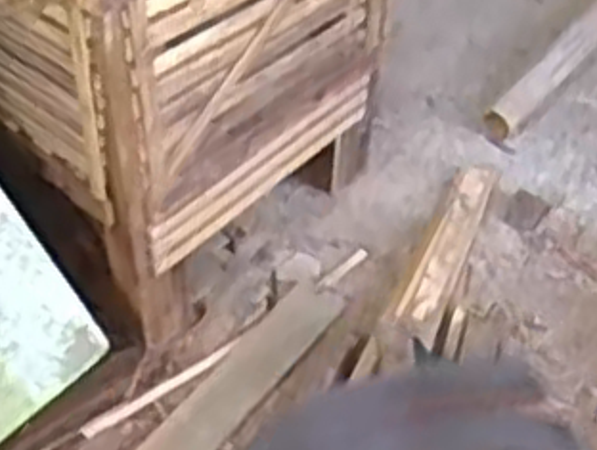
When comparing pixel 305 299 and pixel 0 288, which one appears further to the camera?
pixel 305 299

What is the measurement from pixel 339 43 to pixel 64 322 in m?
0.342

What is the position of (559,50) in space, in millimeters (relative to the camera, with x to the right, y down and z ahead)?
(276, -184, 1251)

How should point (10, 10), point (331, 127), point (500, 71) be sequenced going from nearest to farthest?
1. point (10, 10)
2. point (331, 127)
3. point (500, 71)

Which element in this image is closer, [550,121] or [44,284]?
[44,284]

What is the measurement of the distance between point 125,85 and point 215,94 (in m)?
0.102

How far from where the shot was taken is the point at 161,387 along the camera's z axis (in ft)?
3.388

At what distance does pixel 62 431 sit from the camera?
977 mm

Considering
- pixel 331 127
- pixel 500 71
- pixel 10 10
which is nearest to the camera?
pixel 10 10

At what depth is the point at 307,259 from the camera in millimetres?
1123

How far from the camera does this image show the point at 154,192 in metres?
0.962

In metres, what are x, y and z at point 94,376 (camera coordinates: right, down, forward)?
(-0.170, 0.126, 1.010)

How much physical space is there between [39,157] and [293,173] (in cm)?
27.6

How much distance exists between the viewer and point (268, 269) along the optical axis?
1112 mm

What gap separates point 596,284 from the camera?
3.407 ft

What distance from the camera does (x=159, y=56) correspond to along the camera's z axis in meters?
0.897

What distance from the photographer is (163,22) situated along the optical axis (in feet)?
2.881

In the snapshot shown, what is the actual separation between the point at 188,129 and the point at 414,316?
264 mm

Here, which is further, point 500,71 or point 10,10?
point 500,71

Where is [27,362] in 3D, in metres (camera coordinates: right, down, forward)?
(-0.209, 0.106, 0.936)

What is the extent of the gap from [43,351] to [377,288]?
323mm

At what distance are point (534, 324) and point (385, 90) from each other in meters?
0.361

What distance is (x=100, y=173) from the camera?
932mm
